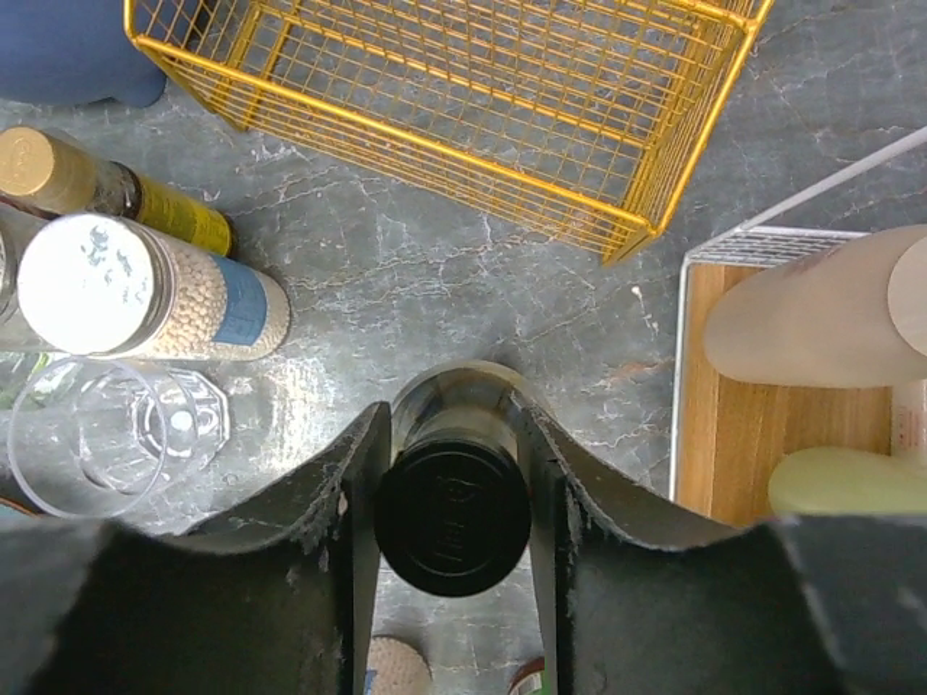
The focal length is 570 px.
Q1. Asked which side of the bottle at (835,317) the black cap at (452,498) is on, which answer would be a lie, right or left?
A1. right

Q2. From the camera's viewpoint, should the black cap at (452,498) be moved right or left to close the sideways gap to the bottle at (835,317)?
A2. right

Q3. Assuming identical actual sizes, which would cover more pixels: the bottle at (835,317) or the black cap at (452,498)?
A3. the black cap

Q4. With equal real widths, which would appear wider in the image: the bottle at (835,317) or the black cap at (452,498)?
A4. the black cap

